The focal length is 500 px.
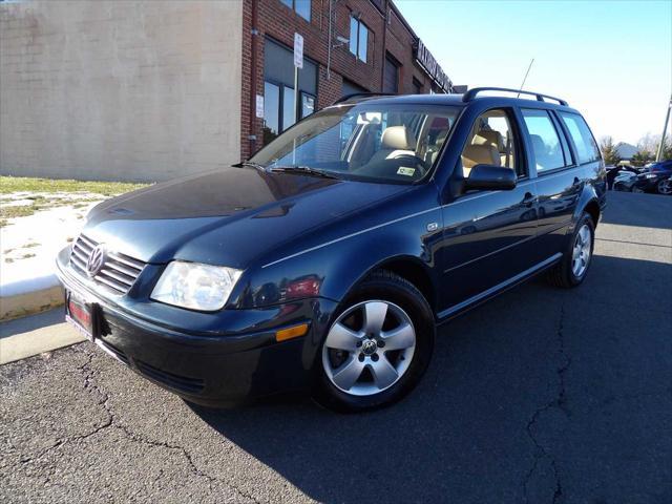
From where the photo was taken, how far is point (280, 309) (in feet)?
7.00

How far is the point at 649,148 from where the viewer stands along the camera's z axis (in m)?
65.9

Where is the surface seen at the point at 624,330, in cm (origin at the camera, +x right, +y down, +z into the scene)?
(224, 61, 388)

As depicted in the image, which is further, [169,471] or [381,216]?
[381,216]

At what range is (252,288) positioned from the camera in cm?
208

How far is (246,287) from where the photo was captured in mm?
2072

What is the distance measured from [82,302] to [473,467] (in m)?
2.00

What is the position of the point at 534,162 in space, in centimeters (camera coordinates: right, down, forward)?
(156, -70, 391)

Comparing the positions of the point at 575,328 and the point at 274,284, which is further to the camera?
the point at 575,328

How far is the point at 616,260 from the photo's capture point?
625 cm

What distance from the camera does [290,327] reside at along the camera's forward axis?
7.09 ft

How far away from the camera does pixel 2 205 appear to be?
22.4 feet

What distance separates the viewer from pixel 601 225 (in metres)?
9.16

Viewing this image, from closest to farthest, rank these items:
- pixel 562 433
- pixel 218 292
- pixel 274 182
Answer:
pixel 218 292, pixel 562 433, pixel 274 182

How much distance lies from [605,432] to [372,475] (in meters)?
1.25

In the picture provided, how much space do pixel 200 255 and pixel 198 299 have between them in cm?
19

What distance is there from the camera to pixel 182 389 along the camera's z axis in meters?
2.15

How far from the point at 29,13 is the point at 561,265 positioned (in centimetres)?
1420

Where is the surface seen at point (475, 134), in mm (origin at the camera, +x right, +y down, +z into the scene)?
(946, -796, 3395)

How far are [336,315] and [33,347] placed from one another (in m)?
2.17

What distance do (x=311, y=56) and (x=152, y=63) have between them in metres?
4.24

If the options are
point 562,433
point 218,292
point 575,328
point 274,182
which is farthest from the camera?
point 575,328

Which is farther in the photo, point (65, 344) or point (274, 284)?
point (65, 344)
